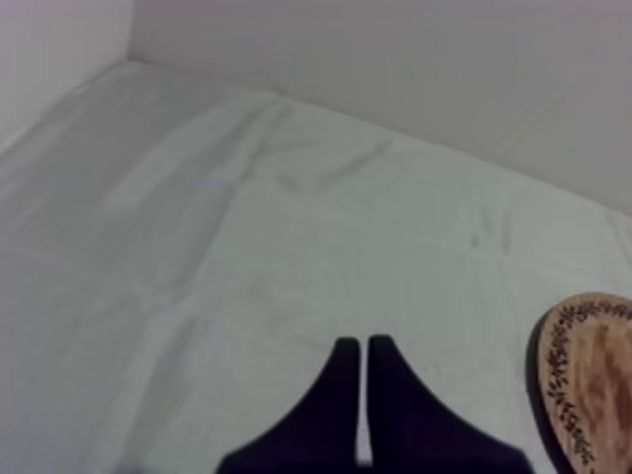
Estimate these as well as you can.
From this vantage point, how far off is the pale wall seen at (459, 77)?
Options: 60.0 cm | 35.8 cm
60.0 cm

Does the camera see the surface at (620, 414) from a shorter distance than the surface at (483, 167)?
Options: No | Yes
Yes

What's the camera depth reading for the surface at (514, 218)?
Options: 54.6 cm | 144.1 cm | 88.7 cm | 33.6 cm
54.6 cm

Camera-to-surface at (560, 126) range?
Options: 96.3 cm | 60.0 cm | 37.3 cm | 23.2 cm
60.0 cm

